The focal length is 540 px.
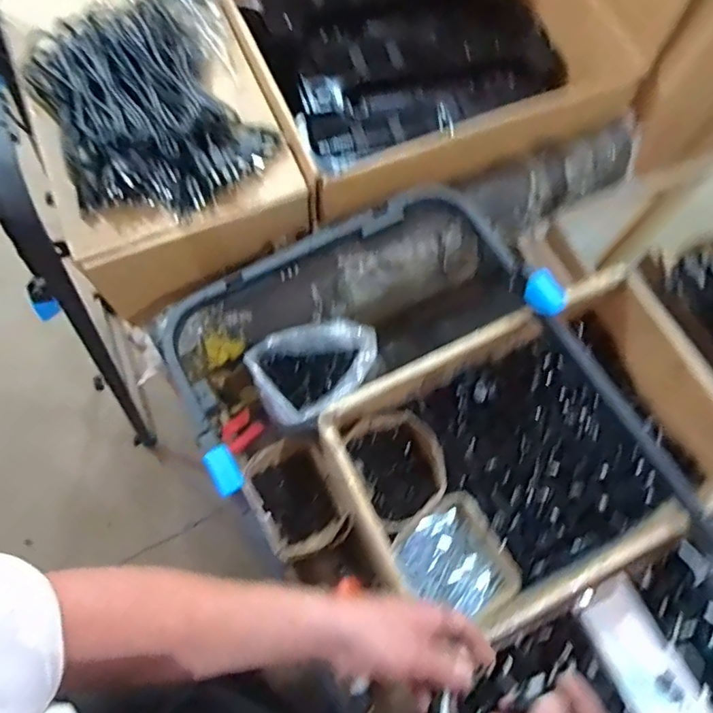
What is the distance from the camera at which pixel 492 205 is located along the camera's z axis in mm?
841

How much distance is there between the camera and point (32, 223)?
0.71 metres

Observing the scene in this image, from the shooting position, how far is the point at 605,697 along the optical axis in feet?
2.35

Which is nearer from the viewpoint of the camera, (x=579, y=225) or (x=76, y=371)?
(x=579, y=225)

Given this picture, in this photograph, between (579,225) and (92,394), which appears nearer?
(579,225)

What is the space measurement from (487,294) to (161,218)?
584mm

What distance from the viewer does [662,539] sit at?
2.278 feet

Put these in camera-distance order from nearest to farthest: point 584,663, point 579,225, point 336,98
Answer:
point 584,663 → point 336,98 → point 579,225

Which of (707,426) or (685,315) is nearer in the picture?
(707,426)

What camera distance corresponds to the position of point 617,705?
728 millimetres

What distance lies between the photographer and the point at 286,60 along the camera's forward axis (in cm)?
92.6

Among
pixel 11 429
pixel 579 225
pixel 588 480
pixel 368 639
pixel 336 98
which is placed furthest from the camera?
pixel 11 429

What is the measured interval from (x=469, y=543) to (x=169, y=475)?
1.07 meters

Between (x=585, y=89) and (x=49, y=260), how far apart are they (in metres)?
0.84

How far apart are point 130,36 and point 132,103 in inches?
4.24

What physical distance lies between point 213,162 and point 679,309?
1.59 m

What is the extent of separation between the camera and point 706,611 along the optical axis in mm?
770

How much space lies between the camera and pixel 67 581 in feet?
1.41

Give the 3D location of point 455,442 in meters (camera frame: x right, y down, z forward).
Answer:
(0.162, 0.141, 0.887)

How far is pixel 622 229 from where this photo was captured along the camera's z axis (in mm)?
1357

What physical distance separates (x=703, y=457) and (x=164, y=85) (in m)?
0.96

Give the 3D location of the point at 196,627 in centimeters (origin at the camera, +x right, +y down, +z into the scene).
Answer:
(-13.3, 22.6, 45.2)

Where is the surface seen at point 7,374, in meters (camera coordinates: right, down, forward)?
(-1.071, 0.055, 1.665)
